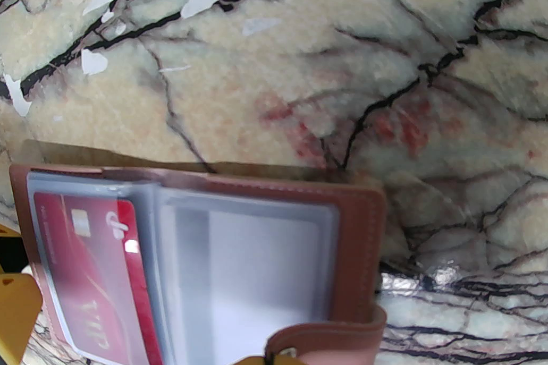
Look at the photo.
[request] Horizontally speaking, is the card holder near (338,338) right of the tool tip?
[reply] yes
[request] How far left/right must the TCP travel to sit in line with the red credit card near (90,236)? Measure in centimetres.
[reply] 7.2 centimetres left
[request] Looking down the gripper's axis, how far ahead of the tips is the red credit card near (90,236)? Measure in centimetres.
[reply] 4.0 centimetres
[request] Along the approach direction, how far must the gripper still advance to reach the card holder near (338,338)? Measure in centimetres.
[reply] 0.7 centimetres
